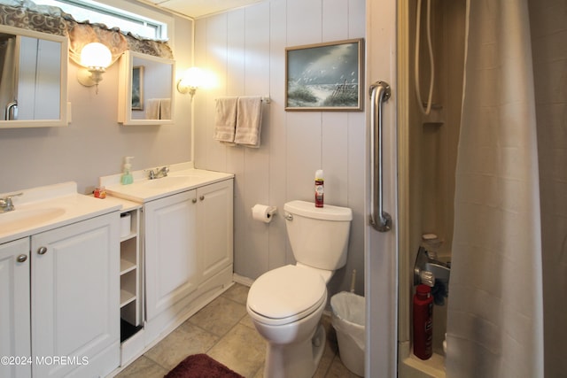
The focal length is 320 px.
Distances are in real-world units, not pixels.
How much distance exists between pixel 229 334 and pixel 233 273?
0.67m

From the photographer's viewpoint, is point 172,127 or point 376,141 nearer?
point 376,141

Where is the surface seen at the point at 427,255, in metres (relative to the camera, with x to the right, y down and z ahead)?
(0.62, 0.28, 1.37)

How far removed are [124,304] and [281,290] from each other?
0.91 metres

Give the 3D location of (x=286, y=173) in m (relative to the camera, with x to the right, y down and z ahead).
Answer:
(0.02, -0.11, 2.28)

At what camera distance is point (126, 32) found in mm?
2098

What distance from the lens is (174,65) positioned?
2.35m

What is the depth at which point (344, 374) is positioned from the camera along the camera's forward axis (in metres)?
1.73

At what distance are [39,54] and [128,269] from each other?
1.20 meters

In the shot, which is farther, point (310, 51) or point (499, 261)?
point (310, 51)

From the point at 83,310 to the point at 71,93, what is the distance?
123cm

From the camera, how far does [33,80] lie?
1.62 m

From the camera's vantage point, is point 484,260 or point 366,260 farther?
point 366,260

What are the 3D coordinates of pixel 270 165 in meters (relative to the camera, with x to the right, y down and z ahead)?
(-0.09, -0.17, 2.35)

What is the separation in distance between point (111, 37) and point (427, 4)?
1829 mm

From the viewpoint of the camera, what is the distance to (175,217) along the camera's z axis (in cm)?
202

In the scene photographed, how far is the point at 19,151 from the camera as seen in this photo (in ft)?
5.49

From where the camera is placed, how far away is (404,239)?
1.10 metres

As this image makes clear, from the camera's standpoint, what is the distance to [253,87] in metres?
2.34

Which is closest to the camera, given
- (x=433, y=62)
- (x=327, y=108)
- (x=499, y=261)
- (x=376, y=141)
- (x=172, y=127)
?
(x=499, y=261)

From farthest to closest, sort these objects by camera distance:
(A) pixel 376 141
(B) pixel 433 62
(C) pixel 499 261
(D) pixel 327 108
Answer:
1. (D) pixel 327 108
2. (B) pixel 433 62
3. (A) pixel 376 141
4. (C) pixel 499 261

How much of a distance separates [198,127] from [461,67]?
1940 mm

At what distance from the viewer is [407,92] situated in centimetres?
107
